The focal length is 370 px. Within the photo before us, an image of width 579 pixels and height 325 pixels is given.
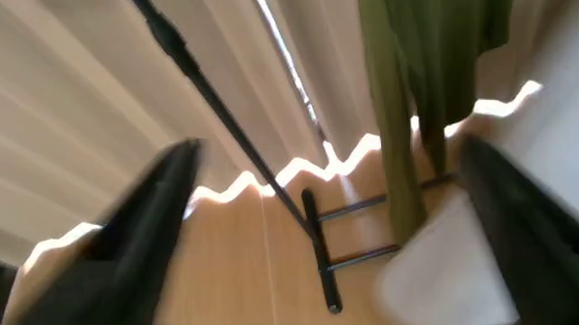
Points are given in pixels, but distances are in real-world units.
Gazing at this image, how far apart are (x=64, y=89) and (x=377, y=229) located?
90.1 cm

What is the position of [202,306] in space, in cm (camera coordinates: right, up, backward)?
(-27.1, -45.0, -113.6)

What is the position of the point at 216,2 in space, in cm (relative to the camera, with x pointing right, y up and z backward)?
(-14.4, 31.5, -71.9)

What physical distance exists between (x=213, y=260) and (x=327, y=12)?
2.784 feet

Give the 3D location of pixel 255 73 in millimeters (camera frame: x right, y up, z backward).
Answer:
(-83, 218, -894)

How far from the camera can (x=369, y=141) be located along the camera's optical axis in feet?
3.957

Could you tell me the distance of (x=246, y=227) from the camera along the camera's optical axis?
1.237 meters

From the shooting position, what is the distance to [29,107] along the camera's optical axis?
0.870 metres

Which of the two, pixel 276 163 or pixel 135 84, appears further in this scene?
pixel 276 163

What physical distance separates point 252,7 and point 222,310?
2.813ft

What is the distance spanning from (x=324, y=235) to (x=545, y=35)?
2.651 ft

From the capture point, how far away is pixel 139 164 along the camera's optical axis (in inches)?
44.10

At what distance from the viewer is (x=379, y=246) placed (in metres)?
1.062

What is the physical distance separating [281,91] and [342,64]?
0.172 meters

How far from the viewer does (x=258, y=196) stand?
128.6cm

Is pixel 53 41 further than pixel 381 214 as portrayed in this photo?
No

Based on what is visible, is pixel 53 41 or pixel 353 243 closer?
pixel 53 41

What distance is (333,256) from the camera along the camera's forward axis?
1091 millimetres

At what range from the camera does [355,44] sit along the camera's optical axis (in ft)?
2.908

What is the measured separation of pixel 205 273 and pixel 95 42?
0.767 meters

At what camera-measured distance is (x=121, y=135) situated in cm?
100.5
